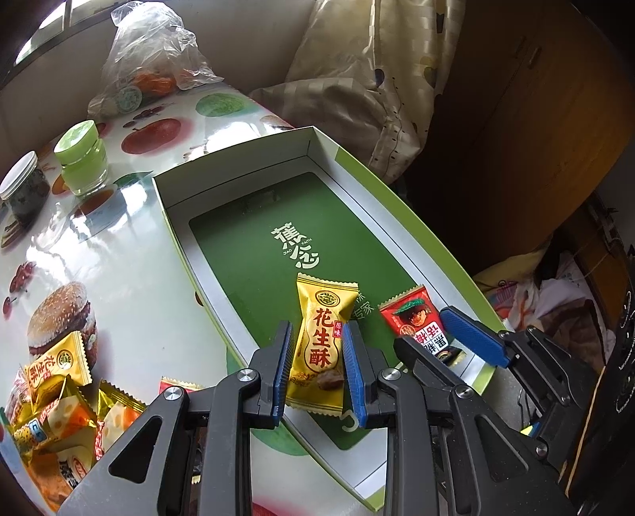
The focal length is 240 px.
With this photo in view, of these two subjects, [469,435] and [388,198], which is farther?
[388,198]

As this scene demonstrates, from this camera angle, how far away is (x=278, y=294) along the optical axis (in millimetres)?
152

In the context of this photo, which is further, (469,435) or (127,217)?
(127,217)

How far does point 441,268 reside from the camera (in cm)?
16.4

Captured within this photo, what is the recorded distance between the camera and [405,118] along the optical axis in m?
0.432

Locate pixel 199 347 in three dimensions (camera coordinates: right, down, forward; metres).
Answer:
(-0.069, 0.048, 0.127)

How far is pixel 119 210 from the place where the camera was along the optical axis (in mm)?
158

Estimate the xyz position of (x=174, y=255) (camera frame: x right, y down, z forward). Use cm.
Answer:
(-9.9, -0.8, 15.2)

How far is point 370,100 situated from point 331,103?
9.0 centimetres

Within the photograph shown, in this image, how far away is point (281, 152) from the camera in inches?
7.87

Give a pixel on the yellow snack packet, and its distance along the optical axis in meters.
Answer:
(321, 350), 0.121 meters

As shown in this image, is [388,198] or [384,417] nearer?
[384,417]

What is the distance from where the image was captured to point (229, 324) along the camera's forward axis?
0.136 m

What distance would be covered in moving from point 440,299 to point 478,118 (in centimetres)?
68.1

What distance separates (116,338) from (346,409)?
5.98 inches

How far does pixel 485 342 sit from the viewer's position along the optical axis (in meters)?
0.118

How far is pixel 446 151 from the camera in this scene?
63.8 cm

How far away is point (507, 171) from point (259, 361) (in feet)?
2.673
